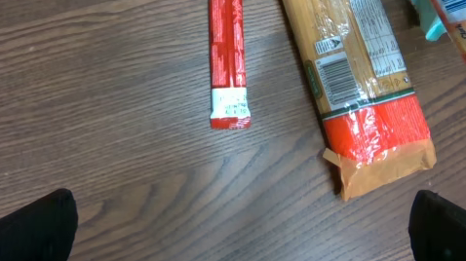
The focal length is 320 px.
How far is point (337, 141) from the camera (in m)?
0.26
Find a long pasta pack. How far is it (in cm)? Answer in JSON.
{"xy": [356, 69], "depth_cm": 25.9}
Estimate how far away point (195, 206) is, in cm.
25.7
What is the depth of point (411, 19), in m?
0.31
